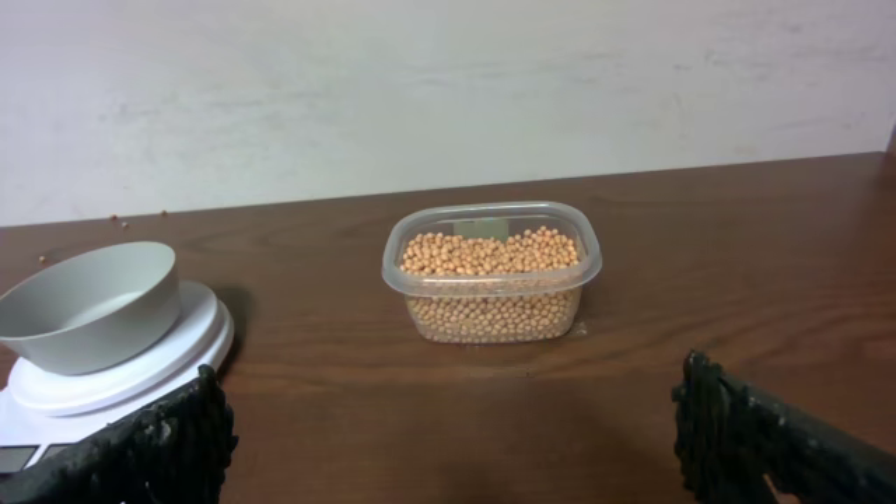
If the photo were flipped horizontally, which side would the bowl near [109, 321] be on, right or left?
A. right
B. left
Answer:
A.
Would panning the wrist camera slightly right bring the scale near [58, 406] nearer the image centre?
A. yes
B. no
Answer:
B.
